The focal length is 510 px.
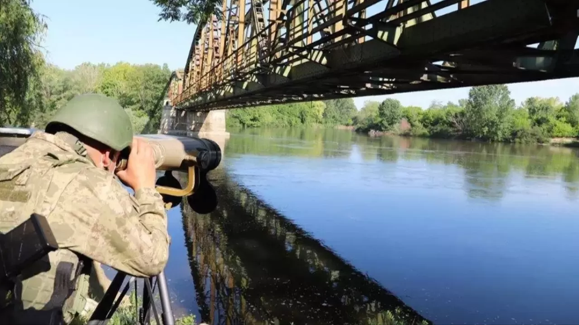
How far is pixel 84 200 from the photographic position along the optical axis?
190 cm

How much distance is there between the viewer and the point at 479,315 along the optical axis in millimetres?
6827

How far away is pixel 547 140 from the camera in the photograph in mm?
57269

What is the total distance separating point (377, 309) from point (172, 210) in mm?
7248

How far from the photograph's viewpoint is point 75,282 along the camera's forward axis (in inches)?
81.4

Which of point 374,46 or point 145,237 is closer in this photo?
point 145,237

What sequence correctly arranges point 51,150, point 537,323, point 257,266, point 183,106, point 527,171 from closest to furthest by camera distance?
point 51,150
point 537,323
point 257,266
point 527,171
point 183,106

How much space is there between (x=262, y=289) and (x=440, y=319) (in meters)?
2.44

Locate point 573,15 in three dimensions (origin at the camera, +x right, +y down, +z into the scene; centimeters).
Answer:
(232, -120, 419)

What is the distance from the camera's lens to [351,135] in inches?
2707

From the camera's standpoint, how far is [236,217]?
12.8 metres

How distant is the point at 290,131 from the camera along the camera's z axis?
72375 mm

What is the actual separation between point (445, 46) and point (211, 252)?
5637 mm

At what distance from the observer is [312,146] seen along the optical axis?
38.7 m

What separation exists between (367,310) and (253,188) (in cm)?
1033

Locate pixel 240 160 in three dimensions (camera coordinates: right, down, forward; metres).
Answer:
(-2.45, -0.13, 25.72)

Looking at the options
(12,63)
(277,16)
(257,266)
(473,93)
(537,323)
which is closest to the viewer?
(537,323)

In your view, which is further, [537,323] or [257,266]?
[257,266]

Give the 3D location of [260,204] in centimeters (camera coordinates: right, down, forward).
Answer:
(-81, 117, 1433)

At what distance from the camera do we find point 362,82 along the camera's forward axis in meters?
9.28

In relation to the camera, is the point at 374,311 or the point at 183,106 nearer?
the point at 374,311

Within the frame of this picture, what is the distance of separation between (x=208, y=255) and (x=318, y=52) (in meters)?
4.01

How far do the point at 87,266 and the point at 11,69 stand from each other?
1454cm
